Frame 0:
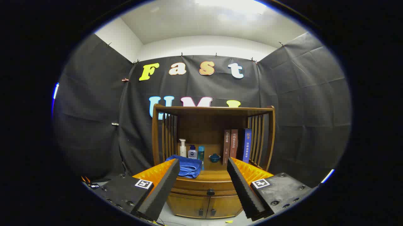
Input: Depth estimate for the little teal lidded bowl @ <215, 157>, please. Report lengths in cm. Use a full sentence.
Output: The camera is separated from the little teal lidded bowl @ <215, 157> by 60.8 cm.
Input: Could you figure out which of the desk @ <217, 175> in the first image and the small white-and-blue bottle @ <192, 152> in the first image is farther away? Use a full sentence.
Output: Between the desk @ <217, 175> in the first image and the small white-and-blue bottle @ <192, 152> in the first image, the object deeper in the scene is the small white-and-blue bottle.
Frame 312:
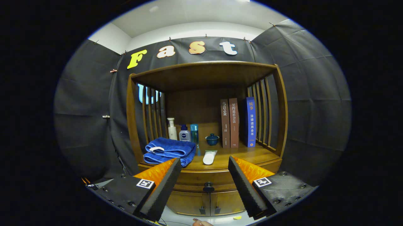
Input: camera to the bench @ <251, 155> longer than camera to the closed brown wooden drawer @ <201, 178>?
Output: Yes
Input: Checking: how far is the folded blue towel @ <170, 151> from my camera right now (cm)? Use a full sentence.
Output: Along the camera's viewing axis, the folded blue towel @ <170, 151> is 33.8 cm out.
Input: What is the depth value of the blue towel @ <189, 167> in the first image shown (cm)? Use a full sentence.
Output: The blue towel @ <189, 167> in the first image shown lies at roughly 43.8 cm from the camera.
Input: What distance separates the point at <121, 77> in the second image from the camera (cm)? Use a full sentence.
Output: From the look of it, the point at <121, 77> in the second image is 87.9 cm from the camera.
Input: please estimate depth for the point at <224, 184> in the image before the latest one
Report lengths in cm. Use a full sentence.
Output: From the lens, the point at <224, 184> in the image before the latest one is about 35.6 cm away.
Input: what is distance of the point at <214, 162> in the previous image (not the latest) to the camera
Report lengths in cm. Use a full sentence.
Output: The camera's distance to the point at <214, 162> in the previous image (not the latest) comes out to 61.5 cm.
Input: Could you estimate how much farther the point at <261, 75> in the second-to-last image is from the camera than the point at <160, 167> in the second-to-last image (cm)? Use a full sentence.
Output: The point at <261, 75> in the second-to-last image is farther from the camera than the point at <160, 167> in the second-to-last image by 104.5 cm.
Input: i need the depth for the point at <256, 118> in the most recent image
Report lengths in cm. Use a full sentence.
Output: The point at <256, 118> in the most recent image is at a depth of 43.8 cm.
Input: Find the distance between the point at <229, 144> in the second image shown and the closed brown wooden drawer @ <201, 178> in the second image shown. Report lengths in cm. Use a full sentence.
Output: The 3D distance between the point at <229, 144> in the second image shown and the closed brown wooden drawer @ <201, 178> in the second image shown comes to 24.8 cm.
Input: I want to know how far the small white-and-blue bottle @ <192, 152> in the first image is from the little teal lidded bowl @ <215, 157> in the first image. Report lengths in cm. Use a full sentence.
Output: The estimated distance from the little teal lidded bowl @ <215, 157> in the first image to the small white-and-blue bottle @ <192, 152> in the first image is 14.8 cm.
